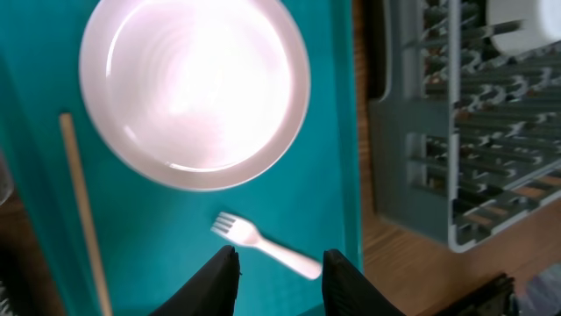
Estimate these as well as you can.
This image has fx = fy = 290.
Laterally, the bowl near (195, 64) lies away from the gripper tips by 7.4 cm to the left.
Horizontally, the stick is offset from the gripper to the left.
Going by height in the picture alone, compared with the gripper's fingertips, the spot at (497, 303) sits lower.
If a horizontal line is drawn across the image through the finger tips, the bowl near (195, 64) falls above it.
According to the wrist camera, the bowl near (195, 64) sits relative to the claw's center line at 3.7 cm up.
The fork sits 20.2 cm from the gripper's fingertips.
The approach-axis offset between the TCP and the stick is 13.8 cm.
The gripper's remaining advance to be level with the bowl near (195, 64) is 18.7 cm.
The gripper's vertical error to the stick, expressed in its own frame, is 0.4 cm up.
